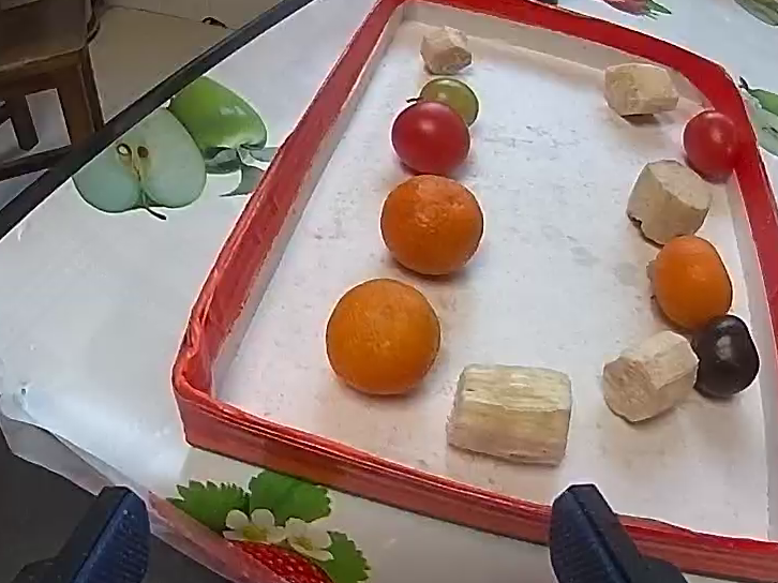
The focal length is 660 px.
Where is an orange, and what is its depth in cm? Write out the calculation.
Position in the image: (431, 219)
Edges: (380, 224), (482, 224)
Apparent size = 482 − 380 = 102 px
True size ≈ 3.6 cm
Distance = focal length × true size ÷ apparent size = 660 × 3.6 ÷ 102 = 23.3 cm
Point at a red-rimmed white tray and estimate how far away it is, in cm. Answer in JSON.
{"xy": [716, 486], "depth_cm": 19.4}
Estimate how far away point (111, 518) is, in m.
0.098
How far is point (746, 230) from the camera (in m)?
0.268
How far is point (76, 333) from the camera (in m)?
0.212
